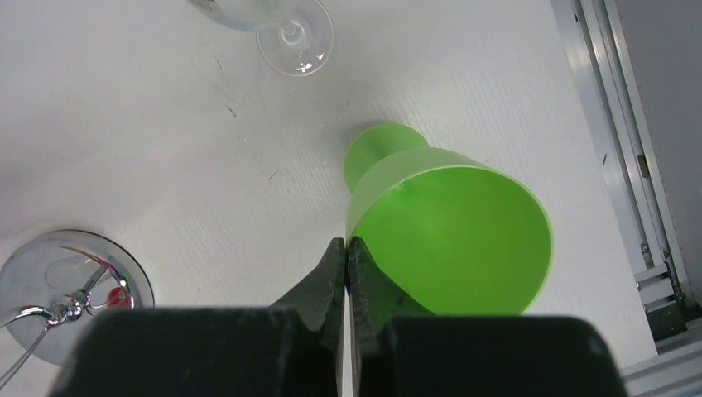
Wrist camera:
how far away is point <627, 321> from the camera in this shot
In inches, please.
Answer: The camera is 15.1 inches from point <627, 321>.
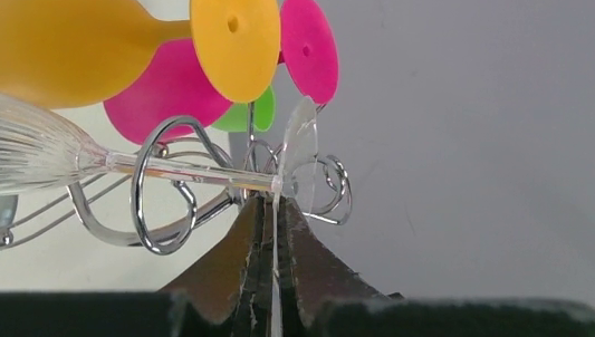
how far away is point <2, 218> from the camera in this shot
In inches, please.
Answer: The camera is 18.2 inches from point <2, 218>.
